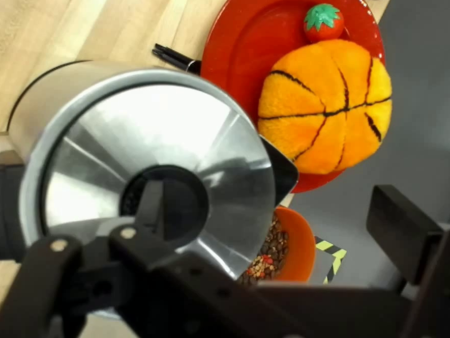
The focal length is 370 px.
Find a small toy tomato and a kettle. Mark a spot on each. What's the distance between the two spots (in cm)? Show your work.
Small toy tomato: pixel (323, 20), depth ≈ 41.7 cm
Kettle: pixel (120, 125), depth ≈ 15.9 cm
Offset across the image ≈ 22.0 cm
Depth offset = 41.7 − 15.9 = 25.8 cm
Total distance = √(offset across the image² + depth offset²) = √(22.0² + 25.8²) = 33.9 cm
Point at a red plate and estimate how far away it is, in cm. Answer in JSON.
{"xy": [255, 34], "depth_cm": 42.1}
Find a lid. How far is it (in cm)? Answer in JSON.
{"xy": [170, 133], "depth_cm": 16.7}
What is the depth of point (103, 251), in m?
0.114
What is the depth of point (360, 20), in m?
0.451
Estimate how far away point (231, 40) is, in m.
0.401
